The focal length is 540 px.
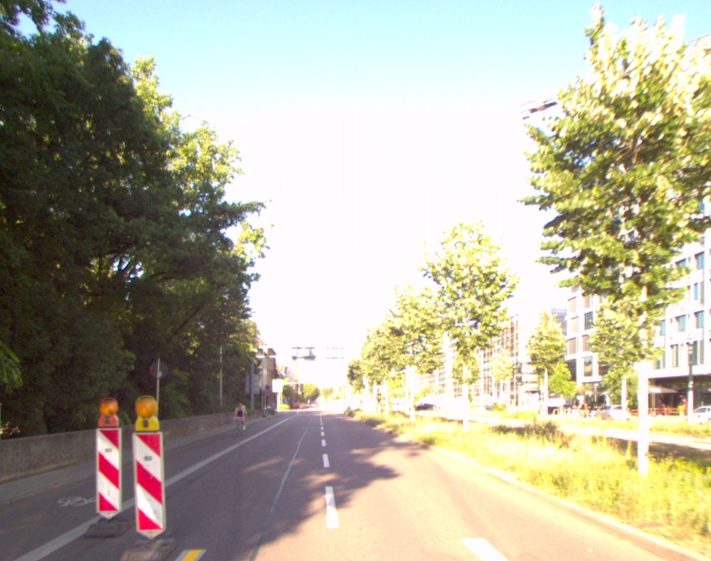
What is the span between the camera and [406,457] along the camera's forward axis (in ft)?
47.5

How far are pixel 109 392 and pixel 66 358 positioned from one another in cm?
455

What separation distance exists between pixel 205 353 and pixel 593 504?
29.3m

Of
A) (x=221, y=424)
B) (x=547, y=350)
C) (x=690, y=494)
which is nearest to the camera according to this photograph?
(x=690, y=494)

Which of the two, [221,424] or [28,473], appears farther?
[221,424]

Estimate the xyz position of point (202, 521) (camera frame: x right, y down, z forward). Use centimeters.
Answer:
(-219, 337, 711)

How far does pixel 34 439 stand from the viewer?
40.5ft

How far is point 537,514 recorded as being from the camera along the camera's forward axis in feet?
23.4

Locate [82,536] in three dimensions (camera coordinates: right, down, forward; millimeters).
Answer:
(-3537, 3252, 6382)

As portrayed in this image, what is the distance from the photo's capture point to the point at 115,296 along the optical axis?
60.1 ft

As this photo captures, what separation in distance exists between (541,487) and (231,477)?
673cm

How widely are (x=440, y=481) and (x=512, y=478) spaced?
55.0 inches

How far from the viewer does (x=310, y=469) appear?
12.4m

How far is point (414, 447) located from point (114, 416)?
9980 mm

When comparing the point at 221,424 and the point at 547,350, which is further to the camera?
the point at 547,350

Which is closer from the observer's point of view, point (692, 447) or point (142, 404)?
point (692, 447)

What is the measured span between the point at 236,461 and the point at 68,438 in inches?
172

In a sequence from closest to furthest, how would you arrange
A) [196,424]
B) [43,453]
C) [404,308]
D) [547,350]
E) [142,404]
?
[43,453]
[142,404]
[196,424]
[404,308]
[547,350]

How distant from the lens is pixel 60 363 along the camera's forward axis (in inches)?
510

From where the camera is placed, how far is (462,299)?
18513 mm

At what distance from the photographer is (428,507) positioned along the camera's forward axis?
25.5 ft

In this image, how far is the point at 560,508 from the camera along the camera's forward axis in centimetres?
698

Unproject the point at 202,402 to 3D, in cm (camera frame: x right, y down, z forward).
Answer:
(-905, 713, 3114)
